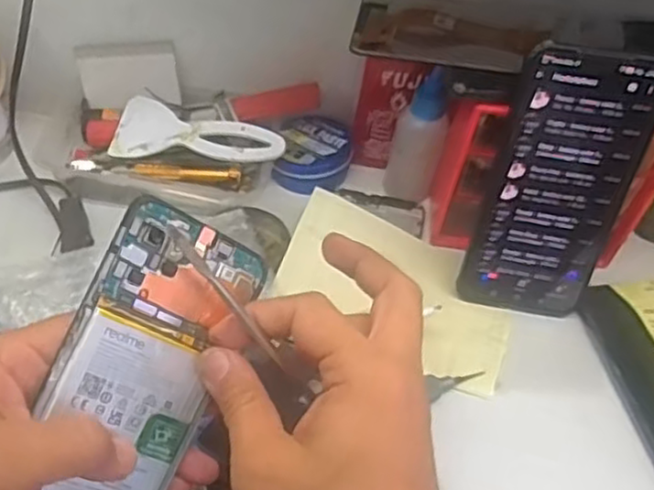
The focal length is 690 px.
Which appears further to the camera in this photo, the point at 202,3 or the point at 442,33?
the point at 202,3

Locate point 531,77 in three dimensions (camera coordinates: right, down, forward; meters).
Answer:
(0.109, -0.089, 0.401)

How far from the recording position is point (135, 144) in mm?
501

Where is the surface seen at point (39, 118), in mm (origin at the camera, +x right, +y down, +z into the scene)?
(-212, -92, 499)

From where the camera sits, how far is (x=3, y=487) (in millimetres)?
225

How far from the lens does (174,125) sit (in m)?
0.510

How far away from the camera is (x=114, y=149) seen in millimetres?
498

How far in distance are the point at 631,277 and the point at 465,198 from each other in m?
0.121

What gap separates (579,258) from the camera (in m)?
0.450

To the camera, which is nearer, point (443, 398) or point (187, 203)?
point (443, 398)

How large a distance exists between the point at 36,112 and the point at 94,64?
5.8 centimetres

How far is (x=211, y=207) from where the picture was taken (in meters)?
0.485

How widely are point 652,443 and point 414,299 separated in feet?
0.650

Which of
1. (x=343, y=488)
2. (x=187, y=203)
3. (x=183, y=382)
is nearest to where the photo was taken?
(x=343, y=488)

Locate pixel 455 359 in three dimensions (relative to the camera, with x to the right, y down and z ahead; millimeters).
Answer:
(78, 72, 437)

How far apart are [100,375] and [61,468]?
0.049 metres

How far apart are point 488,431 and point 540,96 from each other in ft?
0.627

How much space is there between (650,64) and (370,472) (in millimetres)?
274

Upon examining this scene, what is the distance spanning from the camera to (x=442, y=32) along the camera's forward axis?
438 mm

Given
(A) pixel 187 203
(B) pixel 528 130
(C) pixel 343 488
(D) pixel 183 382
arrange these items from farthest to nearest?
(A) pixel 187 203 → (B) pixel 528 130 → (D) pixel 183 382 → (C) pixel 343 488

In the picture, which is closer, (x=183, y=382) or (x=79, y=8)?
(x=183, y=382)

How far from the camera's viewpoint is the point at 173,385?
0.982 ft

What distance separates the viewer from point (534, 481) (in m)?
0.392
